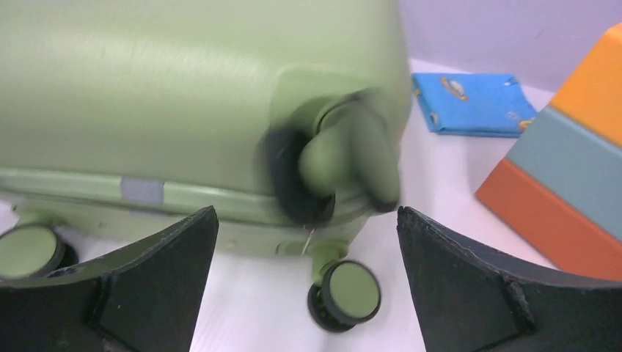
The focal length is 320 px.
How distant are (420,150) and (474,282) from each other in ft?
1.301

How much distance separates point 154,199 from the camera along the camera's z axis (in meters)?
0.226

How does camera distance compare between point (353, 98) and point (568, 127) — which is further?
point (568, 127)

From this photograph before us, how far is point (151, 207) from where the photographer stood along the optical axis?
23.4cm

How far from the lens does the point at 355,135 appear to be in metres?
0.156

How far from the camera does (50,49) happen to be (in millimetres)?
180

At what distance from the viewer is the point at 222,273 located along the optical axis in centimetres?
32.6

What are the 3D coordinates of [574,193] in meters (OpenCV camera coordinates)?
(0.255, 0.015, 0.302)

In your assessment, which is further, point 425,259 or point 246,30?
point 246,30

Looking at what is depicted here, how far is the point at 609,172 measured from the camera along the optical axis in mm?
273

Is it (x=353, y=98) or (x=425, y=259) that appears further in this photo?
(x=353, y=98)

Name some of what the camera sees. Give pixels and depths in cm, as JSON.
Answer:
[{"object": "green-capped wheel", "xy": [351, 292], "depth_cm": 26.4}]

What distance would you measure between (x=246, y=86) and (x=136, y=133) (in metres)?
0.077

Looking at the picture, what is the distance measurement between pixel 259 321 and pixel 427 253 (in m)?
0.236

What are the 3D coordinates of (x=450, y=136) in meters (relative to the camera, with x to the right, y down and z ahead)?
(0.213, -0.061, 0.475)

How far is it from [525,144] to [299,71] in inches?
10.50

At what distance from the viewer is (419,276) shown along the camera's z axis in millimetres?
119

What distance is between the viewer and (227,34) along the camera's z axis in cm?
17.9
